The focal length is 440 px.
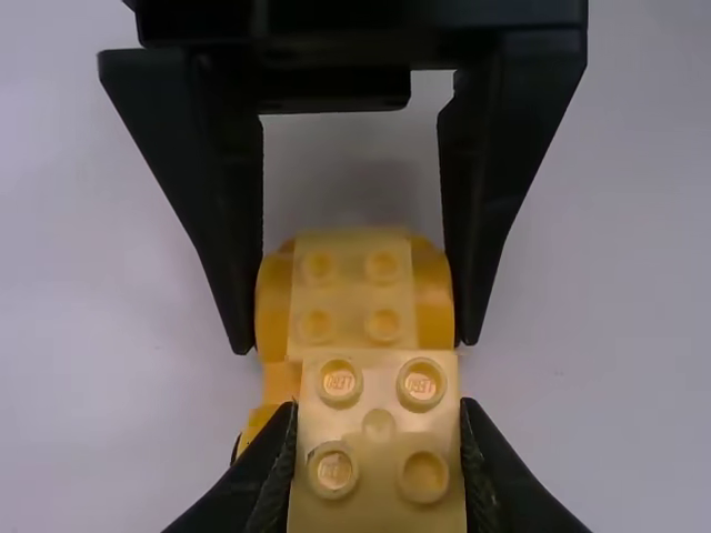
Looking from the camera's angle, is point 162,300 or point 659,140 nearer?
point 162,300

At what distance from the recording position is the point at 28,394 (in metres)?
0.140

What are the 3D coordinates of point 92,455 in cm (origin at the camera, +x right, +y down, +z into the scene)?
(-8.3, 5.7, 13.1)

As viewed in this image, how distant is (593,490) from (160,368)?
13.9 centimetres

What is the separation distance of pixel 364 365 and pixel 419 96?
154mm

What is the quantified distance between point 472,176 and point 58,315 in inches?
5.88

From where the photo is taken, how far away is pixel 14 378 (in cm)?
14.3

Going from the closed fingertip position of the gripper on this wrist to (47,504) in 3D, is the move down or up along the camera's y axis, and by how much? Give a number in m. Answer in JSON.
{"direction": "down", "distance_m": 0.034}

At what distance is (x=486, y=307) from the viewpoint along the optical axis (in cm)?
12.0

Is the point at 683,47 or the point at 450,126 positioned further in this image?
the point at 683,47

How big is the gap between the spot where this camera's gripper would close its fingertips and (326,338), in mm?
24

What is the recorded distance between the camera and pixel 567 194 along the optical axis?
0.573 ft

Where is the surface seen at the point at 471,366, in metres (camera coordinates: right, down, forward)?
(0.035, 0.032, 0.142)

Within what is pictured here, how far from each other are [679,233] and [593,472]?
0.099 m

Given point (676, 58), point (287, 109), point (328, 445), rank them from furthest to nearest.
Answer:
point (676, 58), point (287, 109), point (328, 445)

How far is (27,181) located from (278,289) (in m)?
0.143

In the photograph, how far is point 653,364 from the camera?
5.56 inches

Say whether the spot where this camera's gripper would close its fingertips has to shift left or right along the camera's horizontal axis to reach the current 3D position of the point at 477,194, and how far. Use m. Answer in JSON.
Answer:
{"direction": "right", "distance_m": 0.026}

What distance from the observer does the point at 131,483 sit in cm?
12.8

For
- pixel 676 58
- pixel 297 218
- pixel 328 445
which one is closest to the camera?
pixel 328 445

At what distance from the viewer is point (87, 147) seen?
19.3 cm

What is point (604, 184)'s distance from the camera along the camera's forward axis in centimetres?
17.6

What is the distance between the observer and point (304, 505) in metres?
0.080

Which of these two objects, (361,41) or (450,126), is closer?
(361,41)

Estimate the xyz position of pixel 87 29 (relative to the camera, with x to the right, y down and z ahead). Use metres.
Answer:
(-0.151, -0.132, 0.234)

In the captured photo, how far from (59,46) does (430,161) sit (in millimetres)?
208

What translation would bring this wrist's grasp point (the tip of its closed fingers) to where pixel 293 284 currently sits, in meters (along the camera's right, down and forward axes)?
(-0.019, -0.031, 0.021)
